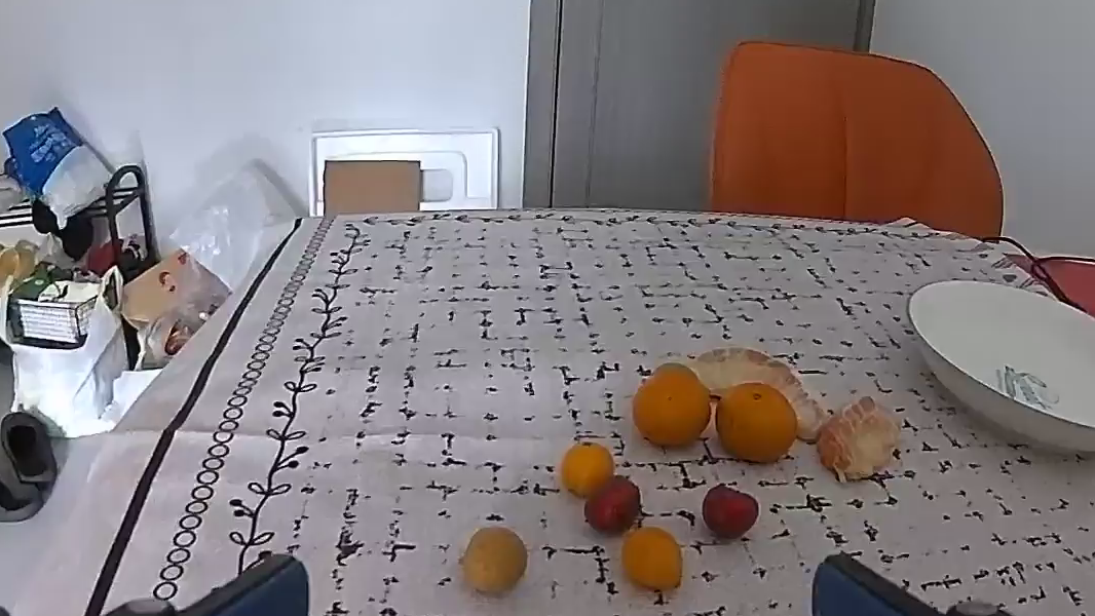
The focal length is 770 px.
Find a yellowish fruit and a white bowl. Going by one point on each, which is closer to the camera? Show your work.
Yellowish fruit: pixel (649, 548), depth ≈ 30.3 cm
White bowl: pixel (1031, 363), depth ≈ 48.6 cm
Compare the depths: 30.3 < 48.6
Closer to the camera: yellowish fruit
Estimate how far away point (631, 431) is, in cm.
40.3
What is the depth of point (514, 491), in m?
0.355
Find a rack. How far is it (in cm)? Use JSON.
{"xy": [123, 187], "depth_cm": 168.8}
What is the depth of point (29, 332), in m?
1.460
